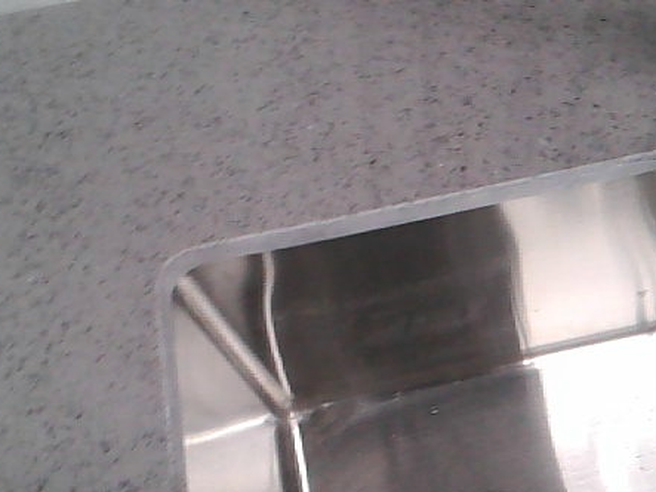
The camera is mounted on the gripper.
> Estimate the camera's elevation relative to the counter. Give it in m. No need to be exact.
0.27
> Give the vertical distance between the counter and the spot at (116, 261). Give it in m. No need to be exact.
0.00
